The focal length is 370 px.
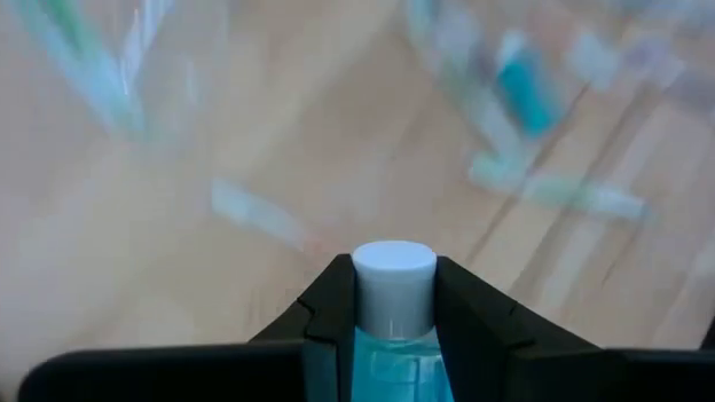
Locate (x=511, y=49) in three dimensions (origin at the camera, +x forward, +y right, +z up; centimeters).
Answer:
(35.5, 14.8, 14.6)

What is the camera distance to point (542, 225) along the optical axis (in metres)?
0.33

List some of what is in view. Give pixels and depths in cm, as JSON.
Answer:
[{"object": "small teal tube", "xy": [392, 338], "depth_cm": 9.4}]

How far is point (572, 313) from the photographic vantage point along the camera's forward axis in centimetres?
32.3

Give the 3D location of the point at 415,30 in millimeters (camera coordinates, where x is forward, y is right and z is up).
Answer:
(341, 53, 157)

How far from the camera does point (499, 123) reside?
340mm

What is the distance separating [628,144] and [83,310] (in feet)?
1.61

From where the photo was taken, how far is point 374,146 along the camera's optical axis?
31.8 centimetres

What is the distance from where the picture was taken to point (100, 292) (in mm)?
266

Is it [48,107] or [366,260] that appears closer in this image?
[366,260]

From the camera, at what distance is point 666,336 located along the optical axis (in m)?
0.33

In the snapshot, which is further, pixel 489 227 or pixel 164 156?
pixel 489 227

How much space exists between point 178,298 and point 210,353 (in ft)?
0.89

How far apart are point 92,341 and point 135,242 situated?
74 mm

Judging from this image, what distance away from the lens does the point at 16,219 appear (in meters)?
0.27

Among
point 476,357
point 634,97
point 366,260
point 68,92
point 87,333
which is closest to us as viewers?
point 476,357

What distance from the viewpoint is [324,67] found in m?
0.32

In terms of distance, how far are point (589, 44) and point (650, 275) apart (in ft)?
0.77
